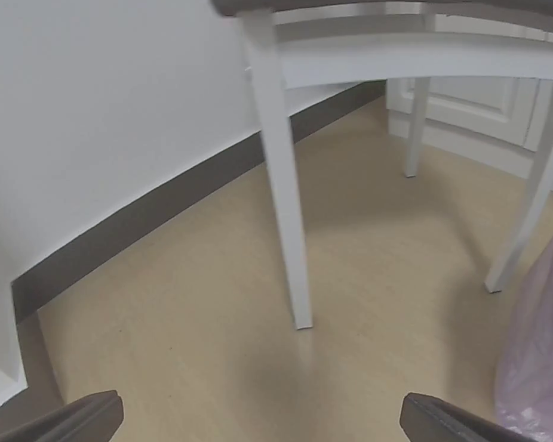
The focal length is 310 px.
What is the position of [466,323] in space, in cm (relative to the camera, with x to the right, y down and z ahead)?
(29.1, 15.1, 41.4)

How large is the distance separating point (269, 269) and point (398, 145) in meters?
0.57

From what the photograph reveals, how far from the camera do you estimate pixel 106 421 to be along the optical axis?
0.247ft

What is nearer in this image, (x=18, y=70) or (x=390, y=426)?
(x=390, y=426)

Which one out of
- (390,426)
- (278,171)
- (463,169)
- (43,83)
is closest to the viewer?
(278,171)

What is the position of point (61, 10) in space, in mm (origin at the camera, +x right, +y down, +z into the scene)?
(-362, -374, 407)

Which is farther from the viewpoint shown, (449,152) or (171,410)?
(449,152)

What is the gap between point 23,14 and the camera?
0.36 metres

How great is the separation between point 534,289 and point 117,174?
0.70 metres

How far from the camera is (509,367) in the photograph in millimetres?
239

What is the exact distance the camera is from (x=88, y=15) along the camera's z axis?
1.454 feet

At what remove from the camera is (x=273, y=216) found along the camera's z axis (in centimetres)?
68.0

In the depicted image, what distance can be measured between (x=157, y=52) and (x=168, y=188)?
0.982 feet

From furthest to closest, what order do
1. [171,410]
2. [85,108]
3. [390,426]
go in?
[85,108] → [171,410] → [390,426]

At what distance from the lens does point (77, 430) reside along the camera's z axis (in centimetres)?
6.0

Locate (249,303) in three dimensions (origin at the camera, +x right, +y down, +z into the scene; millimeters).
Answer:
(-45, 138, 504)

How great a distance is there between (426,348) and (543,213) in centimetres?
47.8

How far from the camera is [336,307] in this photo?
1.557ft

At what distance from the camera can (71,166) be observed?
1.718 feet

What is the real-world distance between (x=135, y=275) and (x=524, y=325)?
638 mm

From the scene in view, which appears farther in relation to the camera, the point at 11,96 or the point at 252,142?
the point at 252,142

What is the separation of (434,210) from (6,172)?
2.758ft

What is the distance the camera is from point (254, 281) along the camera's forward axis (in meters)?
0.54
